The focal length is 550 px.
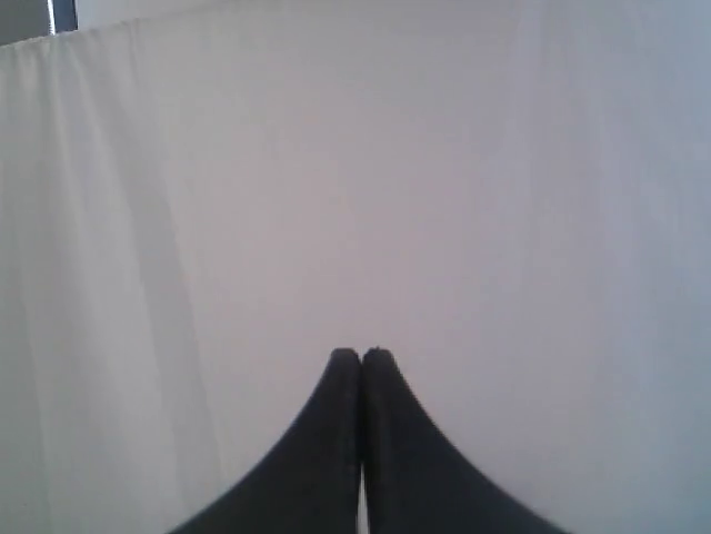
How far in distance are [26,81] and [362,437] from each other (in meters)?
0.49

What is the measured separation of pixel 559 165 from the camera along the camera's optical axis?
428 mm

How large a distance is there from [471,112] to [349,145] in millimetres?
101

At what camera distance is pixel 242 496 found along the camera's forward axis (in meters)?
0.07

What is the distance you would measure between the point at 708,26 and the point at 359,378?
47.5 cm

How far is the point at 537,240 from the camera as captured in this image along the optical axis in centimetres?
42.1

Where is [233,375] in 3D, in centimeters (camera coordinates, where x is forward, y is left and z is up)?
(42.4, 9.3, -10.3)

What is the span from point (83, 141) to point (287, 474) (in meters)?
0.46

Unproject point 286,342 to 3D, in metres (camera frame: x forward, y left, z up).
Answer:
(0.425, 0.053, -0.078)

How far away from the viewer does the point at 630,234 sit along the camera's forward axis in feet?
1.37

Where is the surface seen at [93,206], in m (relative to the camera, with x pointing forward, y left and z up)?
(0.451, 0.213, 0.029)

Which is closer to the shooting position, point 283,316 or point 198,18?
point 283,316

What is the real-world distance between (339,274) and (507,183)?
0.15 metres

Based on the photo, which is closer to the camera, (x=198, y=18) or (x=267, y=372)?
(x=267, y=372)

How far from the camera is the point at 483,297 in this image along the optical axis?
1.374 feet

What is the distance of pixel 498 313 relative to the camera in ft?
1.37

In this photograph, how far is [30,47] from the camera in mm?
464

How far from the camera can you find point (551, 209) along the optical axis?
1.390 feet

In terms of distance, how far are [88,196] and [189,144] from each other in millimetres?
93

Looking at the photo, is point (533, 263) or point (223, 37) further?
point (223, 37)

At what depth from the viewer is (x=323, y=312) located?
1.396 ft
